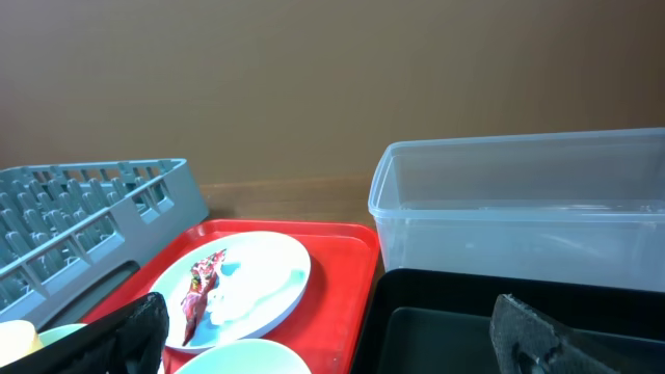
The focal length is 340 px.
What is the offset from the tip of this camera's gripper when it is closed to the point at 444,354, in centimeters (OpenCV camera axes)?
(9.5, 10.5, 18.3)

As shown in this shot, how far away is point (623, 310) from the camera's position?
0.853 ft

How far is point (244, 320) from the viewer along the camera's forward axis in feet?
1.123

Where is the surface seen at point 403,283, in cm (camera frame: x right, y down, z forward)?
(7.0, 9.2, 31.9)

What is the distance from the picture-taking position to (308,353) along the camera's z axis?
0.300 metres

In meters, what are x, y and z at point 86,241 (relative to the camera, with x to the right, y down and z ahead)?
(-0.286, 0.065, 0.394)

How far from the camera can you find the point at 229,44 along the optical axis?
57.2 centimetres

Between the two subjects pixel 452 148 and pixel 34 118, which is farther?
pixel 34 118

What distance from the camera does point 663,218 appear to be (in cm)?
23.3

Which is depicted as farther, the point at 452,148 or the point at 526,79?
the point at 526,79

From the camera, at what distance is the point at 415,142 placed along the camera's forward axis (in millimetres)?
432

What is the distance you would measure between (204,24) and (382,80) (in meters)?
0.315

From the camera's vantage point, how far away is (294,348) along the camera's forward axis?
0.307 m

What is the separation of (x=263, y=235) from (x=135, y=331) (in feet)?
1.231

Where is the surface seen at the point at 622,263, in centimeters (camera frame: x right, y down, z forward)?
(22.7, 6.0, 25.8)

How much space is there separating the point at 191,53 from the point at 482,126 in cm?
51.7

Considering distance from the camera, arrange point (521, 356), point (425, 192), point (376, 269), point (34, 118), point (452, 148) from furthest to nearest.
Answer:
1. point (34, 118)
2. point (425, 192)
3. point (452, 148)
4. point (376, 269)
5. point (521, 356)

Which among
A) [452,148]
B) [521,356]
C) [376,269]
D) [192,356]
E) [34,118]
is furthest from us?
[34,118]

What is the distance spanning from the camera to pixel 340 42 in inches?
21.19

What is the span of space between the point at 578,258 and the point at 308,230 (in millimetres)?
304

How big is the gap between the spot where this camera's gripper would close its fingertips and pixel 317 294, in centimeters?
28.3

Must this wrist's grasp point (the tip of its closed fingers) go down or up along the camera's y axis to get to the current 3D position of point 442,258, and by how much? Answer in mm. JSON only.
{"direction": "down", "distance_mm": 29}

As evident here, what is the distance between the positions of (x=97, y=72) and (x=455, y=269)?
2.368 feet

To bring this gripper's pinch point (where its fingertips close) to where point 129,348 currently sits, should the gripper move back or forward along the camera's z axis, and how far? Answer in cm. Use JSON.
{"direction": "back", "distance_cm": 1.7}

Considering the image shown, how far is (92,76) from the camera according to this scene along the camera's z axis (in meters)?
0.650

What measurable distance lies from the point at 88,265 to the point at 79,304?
44 mm

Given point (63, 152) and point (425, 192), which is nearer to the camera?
point (425, 192)
